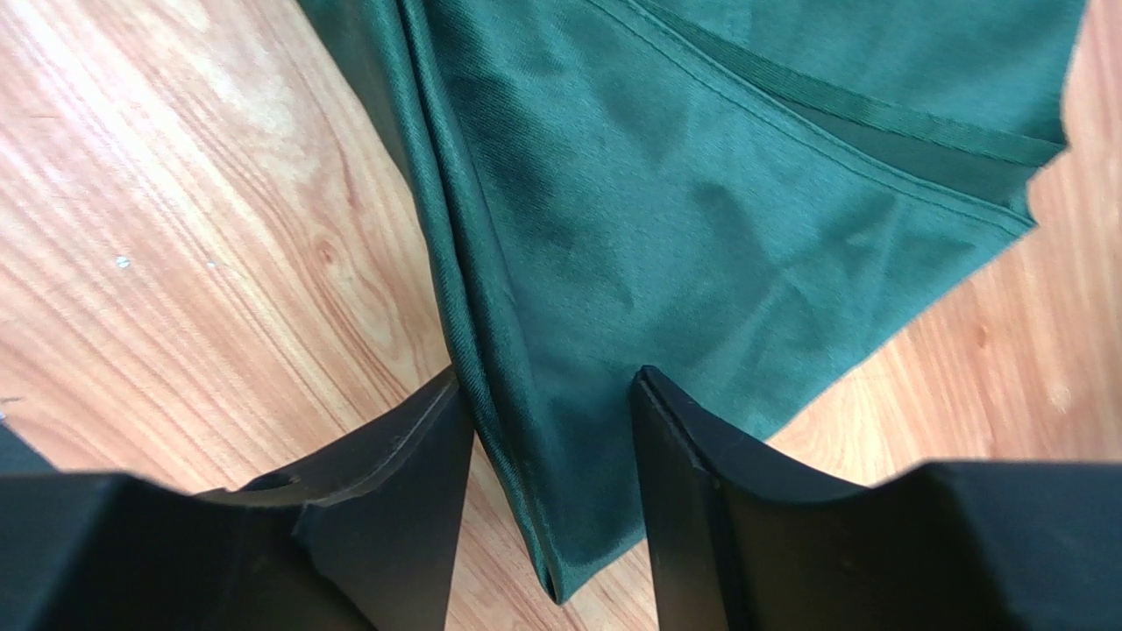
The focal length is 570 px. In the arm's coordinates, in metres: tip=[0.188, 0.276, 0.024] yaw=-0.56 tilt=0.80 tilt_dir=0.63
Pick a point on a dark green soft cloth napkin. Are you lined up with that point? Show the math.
Dark green soft cloth napkin: at (719, 173)
Going straight down, the gripper lands at: (549, 377)
Offset right in the image: about 0.055 m
Offset up in the image: about 0.055 m
Image right, in the arm's axes = (cos(yaw), sin(yaw)) = (cos(-0.56), sin(-0.56)) = (0.847, -0.531)
Image up, in the arm's axes = (-sin(yaw), cos(yaw)) = (0.531, 0.847)
Move = offset right * image right + offset up * image up = 0.055 * (0.847, -0.531) + 0.055 * (0.531, 0.847) = (0.076, 0.017) m
New position = tip + move = (0.188, 0.276) + (0.076, 0.017) = (0.264, 0.293) m
Length of the move = sqrt(0.076^2 + 0.017^2) = 0.078 m
Lined up (within 0.02 m)? 0.078 >= 0.02, so no
